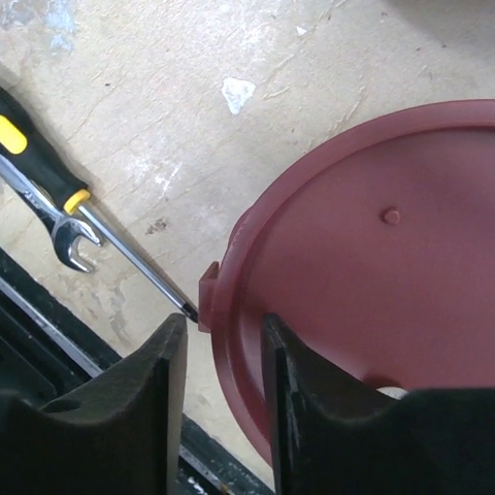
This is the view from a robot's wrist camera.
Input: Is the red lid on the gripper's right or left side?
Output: right
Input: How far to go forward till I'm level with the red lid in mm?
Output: 9 millimetres
